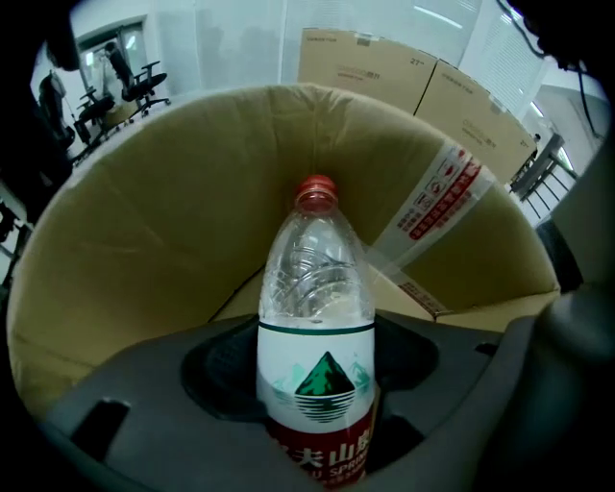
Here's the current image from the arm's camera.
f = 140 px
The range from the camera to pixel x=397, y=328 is 7.5 cm.
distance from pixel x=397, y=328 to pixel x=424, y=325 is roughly 1.7 cm
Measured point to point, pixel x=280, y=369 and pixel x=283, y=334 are 2.4 cm apart.
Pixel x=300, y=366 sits 7.1 cm from the camera.
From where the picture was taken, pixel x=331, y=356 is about 7.3 cm away.
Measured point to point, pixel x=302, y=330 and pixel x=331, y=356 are 2.3 cm apart.
